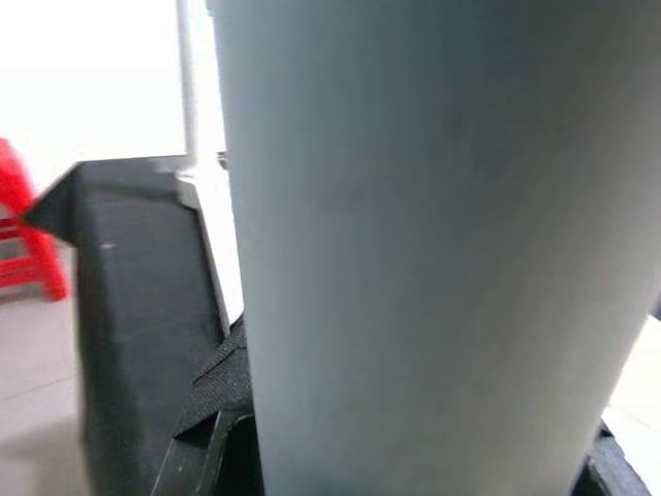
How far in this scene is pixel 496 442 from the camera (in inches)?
2.15

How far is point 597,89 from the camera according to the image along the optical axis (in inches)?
1.46

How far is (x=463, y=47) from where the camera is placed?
36 mm

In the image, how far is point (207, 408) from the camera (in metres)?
0.069

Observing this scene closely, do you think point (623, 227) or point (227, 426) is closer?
point (623, 227)

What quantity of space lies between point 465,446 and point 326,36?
0.170 feet

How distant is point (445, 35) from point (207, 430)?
6.3 cm

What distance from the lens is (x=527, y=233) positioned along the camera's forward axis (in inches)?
1.61

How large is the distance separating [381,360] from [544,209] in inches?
0.95

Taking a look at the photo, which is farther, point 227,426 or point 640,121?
point 227,426

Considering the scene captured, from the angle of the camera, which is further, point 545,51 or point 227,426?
point 227,426

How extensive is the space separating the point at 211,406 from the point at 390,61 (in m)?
0.060

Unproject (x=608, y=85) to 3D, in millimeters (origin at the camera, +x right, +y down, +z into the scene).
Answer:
(26, -14, 37)

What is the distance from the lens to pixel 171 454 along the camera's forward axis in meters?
0.064

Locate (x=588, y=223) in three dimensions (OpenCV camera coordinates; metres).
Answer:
(0.026, -0.002, 0.041)

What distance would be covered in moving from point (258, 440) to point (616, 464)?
0.055 metres

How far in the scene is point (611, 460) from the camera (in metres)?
0.064

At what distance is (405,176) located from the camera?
4.0 cm

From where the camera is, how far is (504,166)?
3.9 centimetres

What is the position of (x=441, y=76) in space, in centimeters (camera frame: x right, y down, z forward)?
(1.0, -1.5, 3.7)
